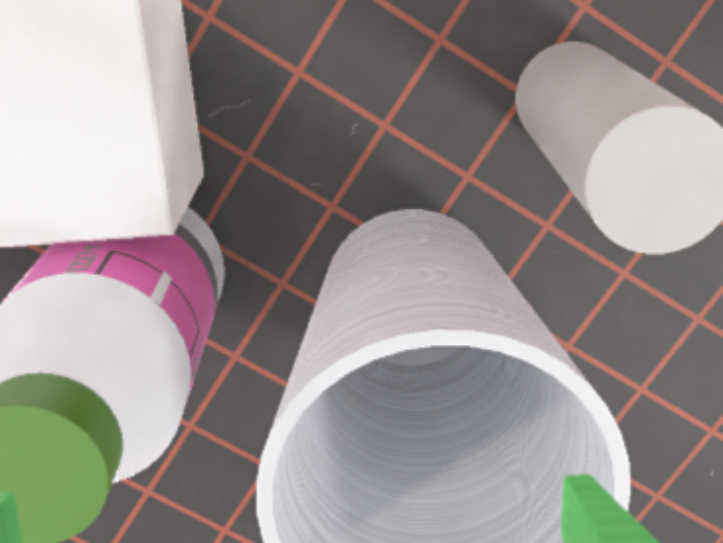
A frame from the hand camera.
measured depth of the cup at 429,437 = 25.9 cm
farther from viewpoint the cylinder at 629,149 vs point 407,164 = Point 407,164
the bottle at 83,374 z-depth = 19.4 cm
